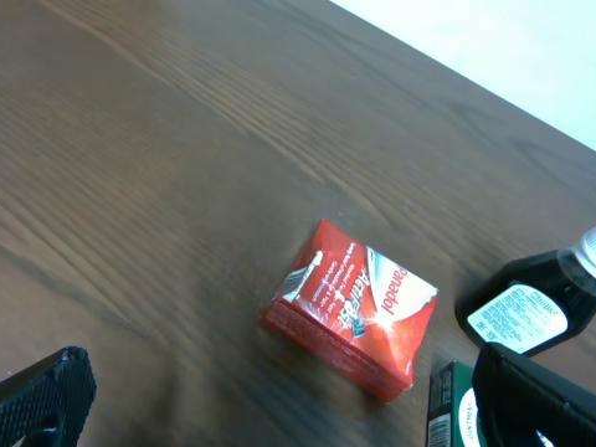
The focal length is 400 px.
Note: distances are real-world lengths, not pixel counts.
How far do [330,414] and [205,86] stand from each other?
284 millimetres

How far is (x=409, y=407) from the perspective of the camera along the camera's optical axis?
232 mm

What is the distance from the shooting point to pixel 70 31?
34.1 centimetres

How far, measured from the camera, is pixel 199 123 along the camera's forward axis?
32.3cm

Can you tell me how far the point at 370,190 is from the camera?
341 millimetres

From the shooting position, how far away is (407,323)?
0.749 ft

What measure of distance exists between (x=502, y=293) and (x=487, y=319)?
0.074 feet

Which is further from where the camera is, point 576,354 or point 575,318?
point 576,354

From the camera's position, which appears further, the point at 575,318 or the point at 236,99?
the point at 236,99

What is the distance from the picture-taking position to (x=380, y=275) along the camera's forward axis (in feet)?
0.79

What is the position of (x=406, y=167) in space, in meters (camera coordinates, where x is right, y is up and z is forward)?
(0.100, 0.052, 0.379)

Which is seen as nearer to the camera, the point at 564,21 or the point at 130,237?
the point at 130,237

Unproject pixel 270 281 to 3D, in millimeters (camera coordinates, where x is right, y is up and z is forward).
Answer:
(-18, -36, 253)

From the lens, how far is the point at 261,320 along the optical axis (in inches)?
9.22

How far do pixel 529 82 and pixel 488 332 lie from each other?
40.6 cm

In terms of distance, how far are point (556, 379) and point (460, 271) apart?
0.25 m

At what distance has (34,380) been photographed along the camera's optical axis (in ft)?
0.23
